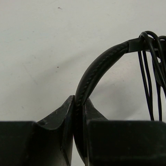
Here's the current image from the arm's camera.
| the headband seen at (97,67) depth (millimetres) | 115 |
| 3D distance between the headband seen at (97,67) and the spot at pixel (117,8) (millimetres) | 296 |
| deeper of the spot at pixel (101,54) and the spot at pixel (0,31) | spot at pixel (0,31) |
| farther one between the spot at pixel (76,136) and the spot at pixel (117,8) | spot at pixel (117,8) |
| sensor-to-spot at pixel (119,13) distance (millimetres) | 340 |
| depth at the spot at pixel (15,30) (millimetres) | 338 |
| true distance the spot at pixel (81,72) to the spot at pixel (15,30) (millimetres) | 196 |
